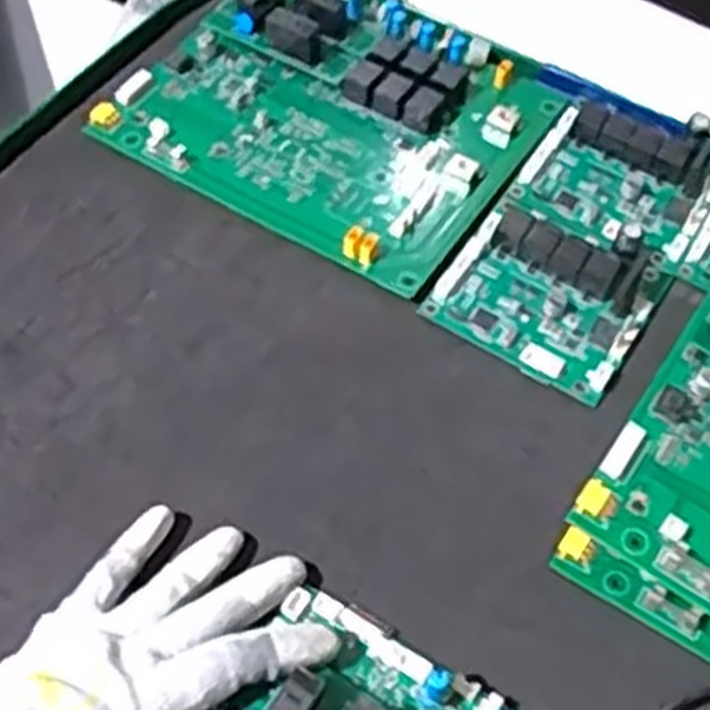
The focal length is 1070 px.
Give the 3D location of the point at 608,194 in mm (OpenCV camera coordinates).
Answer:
(131, -83, 551)

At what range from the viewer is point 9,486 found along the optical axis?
44.4cm

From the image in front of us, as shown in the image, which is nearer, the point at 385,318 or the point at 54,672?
the point at 54,672

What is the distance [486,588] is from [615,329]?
0.472 ft

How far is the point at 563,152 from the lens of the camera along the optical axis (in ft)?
1.87

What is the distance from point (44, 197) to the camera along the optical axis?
1.770ft

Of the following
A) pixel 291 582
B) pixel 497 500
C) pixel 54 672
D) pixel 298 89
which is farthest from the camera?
pixel 298 89

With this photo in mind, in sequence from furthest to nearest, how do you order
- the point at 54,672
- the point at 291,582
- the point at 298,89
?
the point at 298,89
the point at 291,582
the point at 54,672

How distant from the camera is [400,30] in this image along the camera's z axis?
0.60 m

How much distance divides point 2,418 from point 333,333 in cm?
15.1

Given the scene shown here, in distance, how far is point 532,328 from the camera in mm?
503

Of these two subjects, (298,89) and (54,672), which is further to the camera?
(298,89)

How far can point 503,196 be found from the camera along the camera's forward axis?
55.1cm

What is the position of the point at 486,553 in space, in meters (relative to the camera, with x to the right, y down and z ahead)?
(0.055, 0.083, 0.443)

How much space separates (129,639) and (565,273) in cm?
26.7

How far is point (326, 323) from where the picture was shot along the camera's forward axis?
497 millimetres

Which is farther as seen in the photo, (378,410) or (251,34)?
(251,34)

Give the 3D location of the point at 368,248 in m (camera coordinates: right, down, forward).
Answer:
(0.006, -0.052, 0.517)

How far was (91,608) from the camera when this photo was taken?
1.333ft

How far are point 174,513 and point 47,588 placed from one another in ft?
0.19

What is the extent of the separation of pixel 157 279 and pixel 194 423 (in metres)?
0.08

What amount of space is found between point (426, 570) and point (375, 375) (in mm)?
97

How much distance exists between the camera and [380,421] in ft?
1.57
